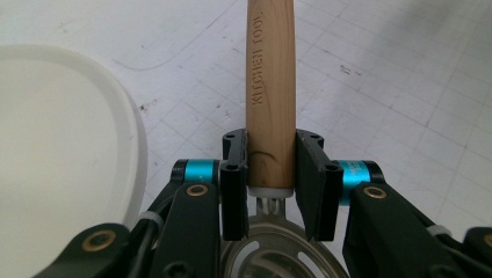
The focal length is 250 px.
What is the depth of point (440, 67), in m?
0.18
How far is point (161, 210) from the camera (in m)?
0.07
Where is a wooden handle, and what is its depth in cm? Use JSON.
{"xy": [270, 41], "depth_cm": 9.7}
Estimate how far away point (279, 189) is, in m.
0.09
